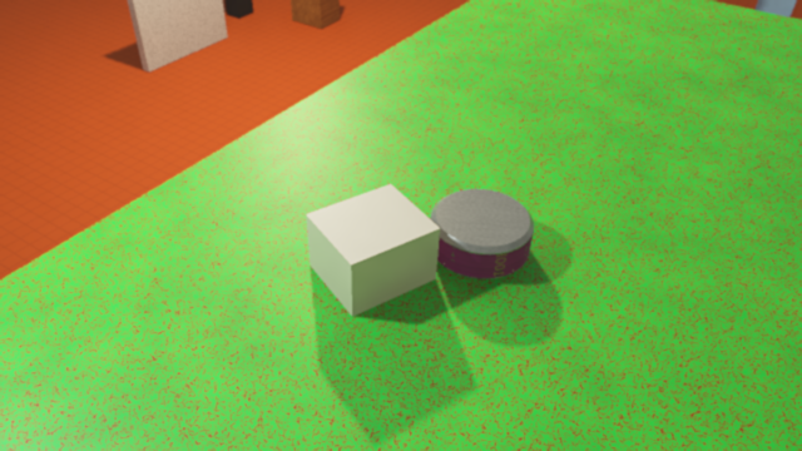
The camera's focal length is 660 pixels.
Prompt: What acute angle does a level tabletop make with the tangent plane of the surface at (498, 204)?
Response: 0 degrees

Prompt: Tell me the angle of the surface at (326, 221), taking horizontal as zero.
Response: 0 degrees

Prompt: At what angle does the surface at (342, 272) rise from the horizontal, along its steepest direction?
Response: 90 degrees

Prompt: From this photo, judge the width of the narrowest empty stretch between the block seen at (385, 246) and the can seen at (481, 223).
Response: 1 centimetre

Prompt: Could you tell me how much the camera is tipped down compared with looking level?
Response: 38 degrees

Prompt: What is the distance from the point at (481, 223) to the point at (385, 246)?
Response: 9 centimetres

